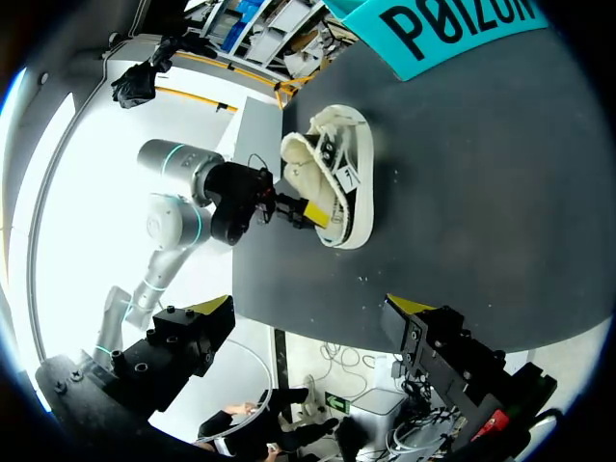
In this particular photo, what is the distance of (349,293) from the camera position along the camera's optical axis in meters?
0.302

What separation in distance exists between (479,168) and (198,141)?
1.992m

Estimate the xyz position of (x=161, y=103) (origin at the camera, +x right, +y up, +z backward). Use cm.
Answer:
(-147.7, 126.7, -133.7)

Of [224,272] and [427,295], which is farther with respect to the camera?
[224,272]

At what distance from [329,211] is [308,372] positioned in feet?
5.358

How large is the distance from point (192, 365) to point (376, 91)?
43.1cm

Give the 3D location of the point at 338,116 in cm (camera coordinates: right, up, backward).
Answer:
(4.8, 18.0, -28.2)

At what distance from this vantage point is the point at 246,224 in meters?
0.295

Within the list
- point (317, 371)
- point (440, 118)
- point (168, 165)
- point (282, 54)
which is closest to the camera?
point (440, 118)

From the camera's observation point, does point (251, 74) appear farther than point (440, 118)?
Yes

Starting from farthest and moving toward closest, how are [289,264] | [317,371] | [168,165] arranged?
[317,371] > [289,264] > [168,165]

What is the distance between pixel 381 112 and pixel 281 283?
1.346 ft

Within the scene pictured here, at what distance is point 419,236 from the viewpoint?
0.739 ft

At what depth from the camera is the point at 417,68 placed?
21.4 centimetres

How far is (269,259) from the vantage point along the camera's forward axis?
52.2 centimetres

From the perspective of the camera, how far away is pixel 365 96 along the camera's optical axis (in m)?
0.319

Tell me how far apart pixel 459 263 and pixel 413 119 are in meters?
0.212

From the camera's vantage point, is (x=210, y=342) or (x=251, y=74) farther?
(x=251, y=74)

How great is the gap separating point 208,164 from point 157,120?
1897mm

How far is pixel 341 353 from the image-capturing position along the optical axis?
3.844ft

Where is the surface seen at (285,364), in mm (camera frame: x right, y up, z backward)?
(-215, -1274, -1643)

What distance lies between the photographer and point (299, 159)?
29.1 centimetres

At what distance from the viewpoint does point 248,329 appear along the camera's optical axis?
5.233ft
